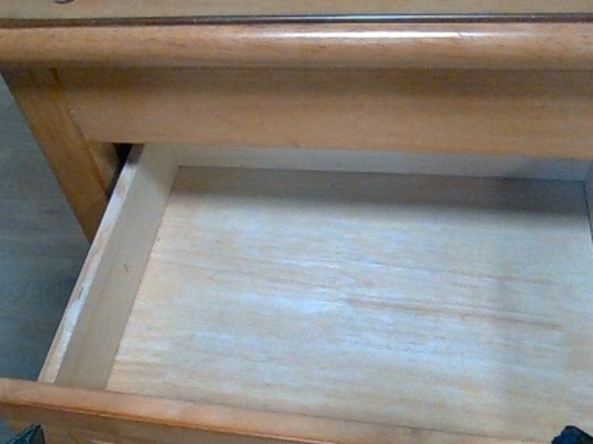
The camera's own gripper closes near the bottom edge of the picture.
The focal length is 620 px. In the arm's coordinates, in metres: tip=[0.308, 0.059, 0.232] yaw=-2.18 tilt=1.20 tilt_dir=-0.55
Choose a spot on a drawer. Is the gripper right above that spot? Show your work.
Drawer: pixel (301, 325)
Going straight down, the gripper lands: below the picture
Error right in the picture ≈ -0.003 m
Error up in the picture ≈ 0.214 m
Picture right, in the arm's axes = (cos(yaw), sin(yaw)) = (cos(-2.18), sin(-2.18)) = (-0.572, -0.820)
Picture up, in the arm's axes = (-sin(yaw), cos(yaw)) = (0.820, -0.572)
Move = error right * picture right + error up * picture up = -0.003 * (-0.572, -0.820) + 0.214 * (0.820, -0.572) = (0.177, -0.120) m
Goal = tip + move = (0.308, 0.059) + (0.177, -0.120) = (0.485, -0.061) m
Distance to move = sqrt(0.177^2 + (-0.120)^2) = 0.214 m
Lined up (within 0.02 m)? 0.214 >= 0.02, so no
